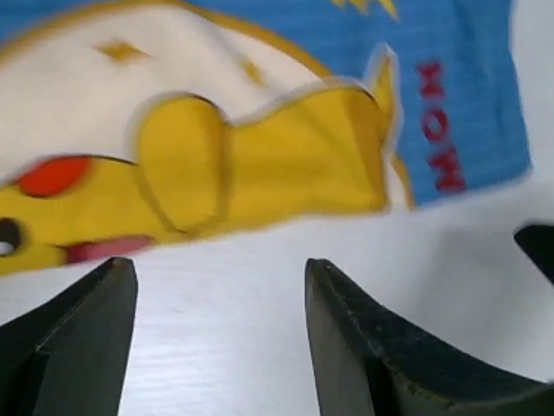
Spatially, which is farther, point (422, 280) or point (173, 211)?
point (422, 280)

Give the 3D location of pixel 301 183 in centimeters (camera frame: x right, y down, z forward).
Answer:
(1.1, -1.2, 28.4)

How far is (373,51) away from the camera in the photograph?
30.1cm

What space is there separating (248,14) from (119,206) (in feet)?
0.34

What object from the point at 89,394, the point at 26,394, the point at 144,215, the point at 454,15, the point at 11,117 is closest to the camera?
the point at 26,394

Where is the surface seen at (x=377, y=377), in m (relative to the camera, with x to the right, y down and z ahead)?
(0.013, 0.022, 0.078)

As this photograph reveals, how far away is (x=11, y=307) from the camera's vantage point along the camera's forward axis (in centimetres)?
24.7

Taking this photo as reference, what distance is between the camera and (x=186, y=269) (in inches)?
11.13

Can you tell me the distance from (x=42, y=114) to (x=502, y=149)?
0.26 meters

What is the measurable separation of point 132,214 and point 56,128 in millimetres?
48

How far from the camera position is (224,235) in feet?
0.92

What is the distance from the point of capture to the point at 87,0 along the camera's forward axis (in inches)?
9.23

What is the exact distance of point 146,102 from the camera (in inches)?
9.80

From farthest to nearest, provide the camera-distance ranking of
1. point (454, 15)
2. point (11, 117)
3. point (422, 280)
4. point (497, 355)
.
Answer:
point (497, 355), point (422, 280), point (454, 15), point (11, 117)

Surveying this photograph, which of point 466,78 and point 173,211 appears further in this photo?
point 466,78

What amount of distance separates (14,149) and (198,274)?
0.343 feet

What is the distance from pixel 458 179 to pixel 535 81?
8.4 cm

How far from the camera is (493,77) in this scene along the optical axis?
0.34 metres

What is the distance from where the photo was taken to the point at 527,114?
366mm

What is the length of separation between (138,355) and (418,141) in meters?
0.18

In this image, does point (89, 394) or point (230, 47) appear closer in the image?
point (89, 394)

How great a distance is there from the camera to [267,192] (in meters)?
0.28

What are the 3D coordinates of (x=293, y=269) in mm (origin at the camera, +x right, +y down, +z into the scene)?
(8, 32, 310)
